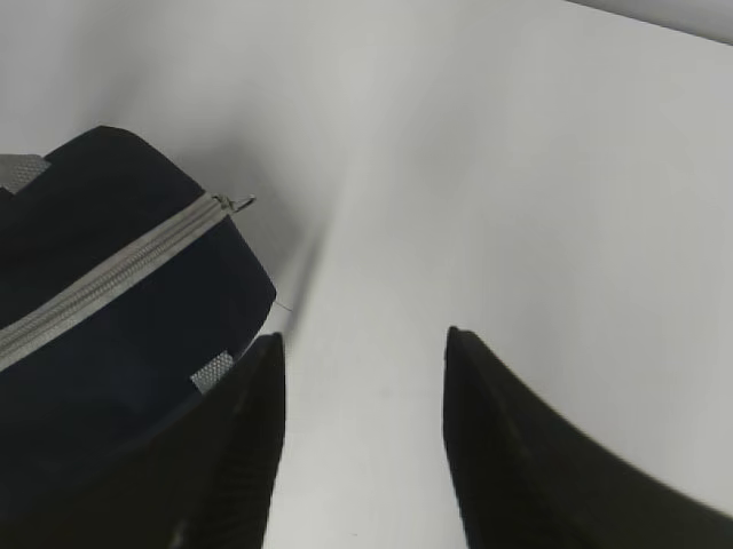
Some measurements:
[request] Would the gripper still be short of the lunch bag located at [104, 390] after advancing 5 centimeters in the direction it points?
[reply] yep
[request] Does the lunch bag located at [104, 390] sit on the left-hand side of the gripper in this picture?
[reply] yep
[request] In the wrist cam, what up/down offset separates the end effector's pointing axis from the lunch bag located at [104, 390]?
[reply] In the gripper's frame, the lunch bag located at [104, 390] sits relative to its pointing line, up or down, at 9.1 centimeters down.
